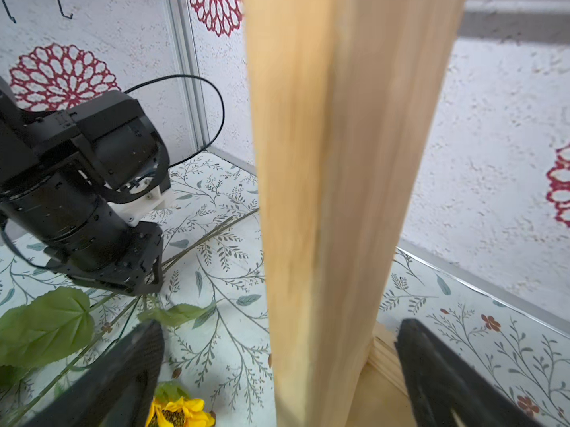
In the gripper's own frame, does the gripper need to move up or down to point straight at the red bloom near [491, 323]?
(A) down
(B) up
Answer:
(A)
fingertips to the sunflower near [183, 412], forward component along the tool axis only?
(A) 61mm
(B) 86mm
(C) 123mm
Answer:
(A)
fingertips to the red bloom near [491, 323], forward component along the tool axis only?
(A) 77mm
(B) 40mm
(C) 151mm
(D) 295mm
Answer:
(C)
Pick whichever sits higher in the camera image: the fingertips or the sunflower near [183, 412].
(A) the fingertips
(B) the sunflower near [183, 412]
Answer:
(A)
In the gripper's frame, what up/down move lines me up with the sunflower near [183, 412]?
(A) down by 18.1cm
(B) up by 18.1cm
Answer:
(A)
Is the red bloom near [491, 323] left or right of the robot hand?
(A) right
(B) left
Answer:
(A)
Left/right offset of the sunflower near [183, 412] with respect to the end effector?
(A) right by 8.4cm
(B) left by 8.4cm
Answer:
(B)
